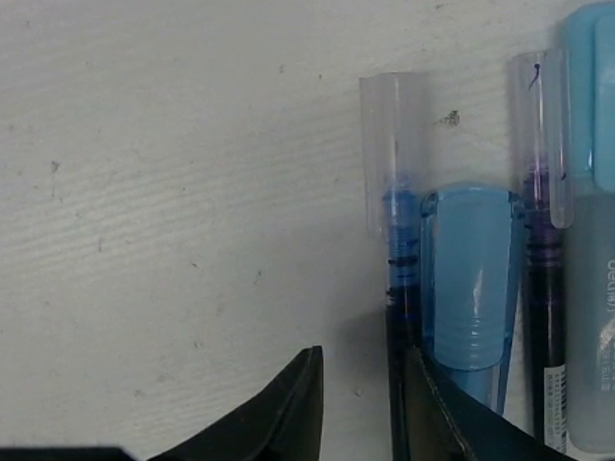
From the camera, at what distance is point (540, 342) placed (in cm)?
14.2

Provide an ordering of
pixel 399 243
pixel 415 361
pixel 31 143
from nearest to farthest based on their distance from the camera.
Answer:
pixel 415 361
pixel 399 243
pixel 31 143

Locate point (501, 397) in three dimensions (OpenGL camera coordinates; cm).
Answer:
(5.5, -4.7, -14.6)

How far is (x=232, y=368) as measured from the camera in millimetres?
167

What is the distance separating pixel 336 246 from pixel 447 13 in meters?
0.07

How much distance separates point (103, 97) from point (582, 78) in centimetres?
12.7

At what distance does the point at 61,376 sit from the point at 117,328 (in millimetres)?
26

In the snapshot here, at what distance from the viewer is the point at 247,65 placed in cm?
15.2

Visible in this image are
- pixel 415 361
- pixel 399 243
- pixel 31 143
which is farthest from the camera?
pixel 31 143

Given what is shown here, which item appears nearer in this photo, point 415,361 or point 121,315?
point 415,361

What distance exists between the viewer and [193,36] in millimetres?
154

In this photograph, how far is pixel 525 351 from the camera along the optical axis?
0.15m

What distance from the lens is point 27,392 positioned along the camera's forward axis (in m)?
0.18

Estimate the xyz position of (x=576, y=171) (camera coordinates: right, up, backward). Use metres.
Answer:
(0.067, 0.015, -0.130)

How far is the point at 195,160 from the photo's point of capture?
159mm

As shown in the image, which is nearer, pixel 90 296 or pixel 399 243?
pixel 399 243

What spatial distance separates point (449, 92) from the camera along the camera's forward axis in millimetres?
144

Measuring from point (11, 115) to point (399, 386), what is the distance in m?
0.14

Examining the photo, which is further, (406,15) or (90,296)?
(90,296)

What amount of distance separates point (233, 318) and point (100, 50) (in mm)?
83

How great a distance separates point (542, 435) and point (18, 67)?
0.18 m

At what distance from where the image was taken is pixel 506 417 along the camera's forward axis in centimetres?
15.5

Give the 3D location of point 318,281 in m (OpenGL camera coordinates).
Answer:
(0.003, -0.015, -0.158)
